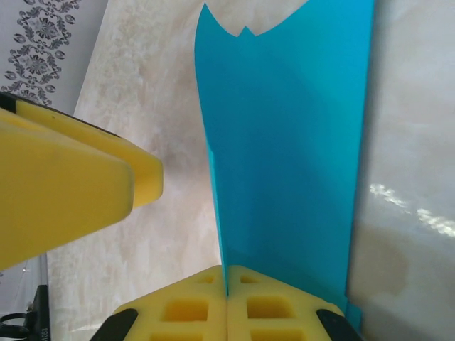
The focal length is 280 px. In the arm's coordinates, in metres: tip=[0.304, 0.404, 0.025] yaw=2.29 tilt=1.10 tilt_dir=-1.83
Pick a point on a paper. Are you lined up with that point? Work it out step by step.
Paper: pixel (284, 157)
Going straight down, the gripper lands at: (258, 279)
Gap right in the picture ≈ 0.018 m
Gap up in the picture ≈ 0.042 m
Picture right, in the arm's axes = (cos(yaw), sin(yaw)) = (cos(2.29), sin(2.29)) = (-0.659, 0.752)
Picture up, in the arm's axes = (-sin(yaw), cos(yaw)) = (-0.752, -0.659)
Move = gap right * picture right + gap up * picture up = 0.018 * (-0.659, 0.752) + 0.042 * (-0.752, -0.659) = (-0.043, -0.014) m
Goal = tip + move = (0.304, 0.404) + (-0.043, -0.014) = (0.261, 0.390) m
Distance to move = sqrt((-0.043)^2 + (-0.014)^2) = 0.045 m
Lined up (within 0.02 m)? 0.045 >= 0.02, so no
